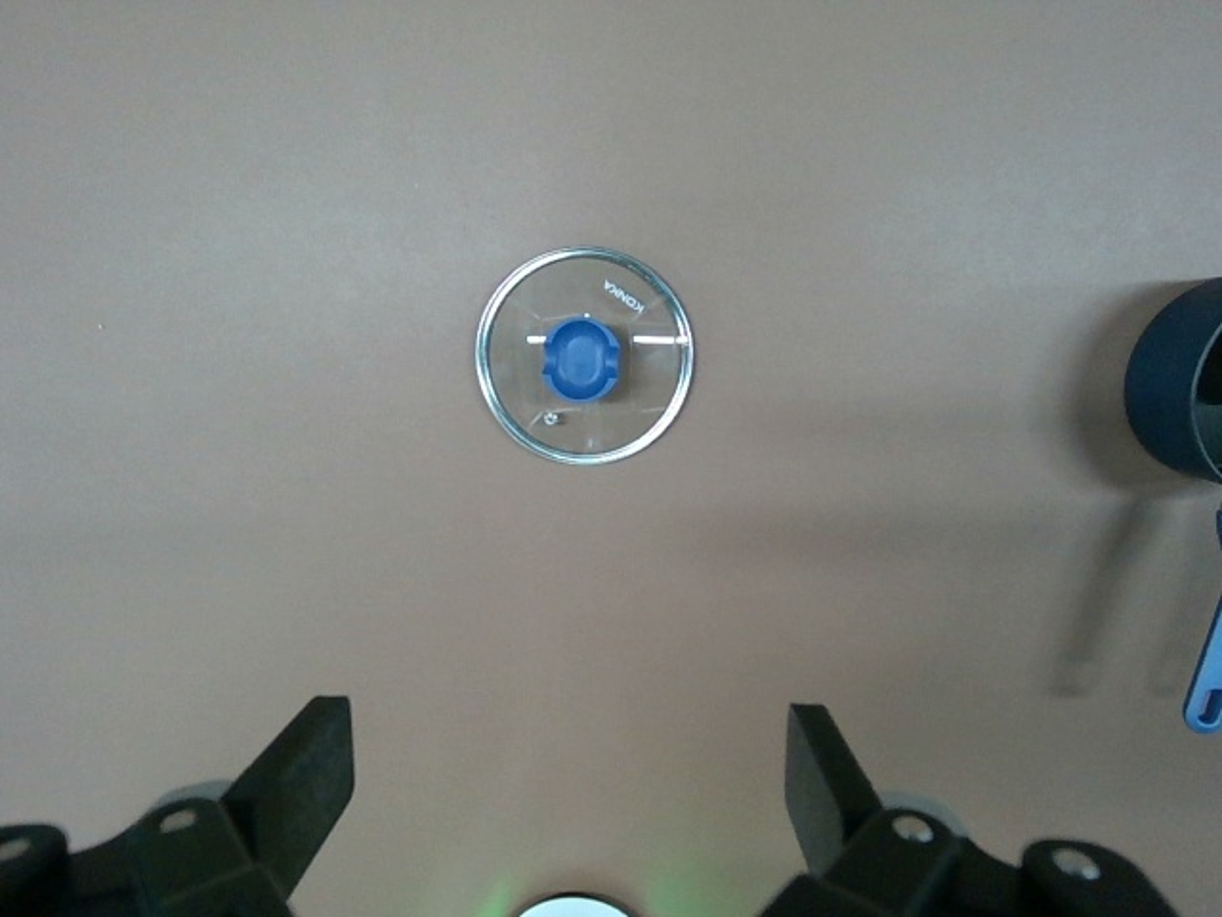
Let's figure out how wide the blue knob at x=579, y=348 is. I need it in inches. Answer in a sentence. Edge to edge, the blue knob at x=579, y=348 spans 2.1 inches.
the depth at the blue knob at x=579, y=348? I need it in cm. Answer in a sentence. Seen from the camera, the blue knob at x=579, y=348 lies at a depth of 52.9 centimetres.
